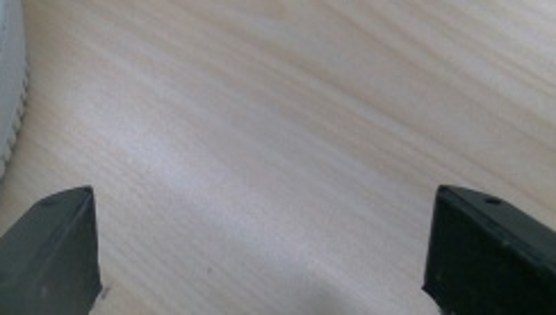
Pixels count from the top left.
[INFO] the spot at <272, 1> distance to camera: 18.0 centimeters
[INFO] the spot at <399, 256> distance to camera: 15.0 centimeters
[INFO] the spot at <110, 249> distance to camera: 14.1 centimeters
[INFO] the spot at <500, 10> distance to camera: 19.0 centimeters
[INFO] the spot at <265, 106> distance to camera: 16.3 centimeters
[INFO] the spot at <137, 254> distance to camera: 14.2 centimeters
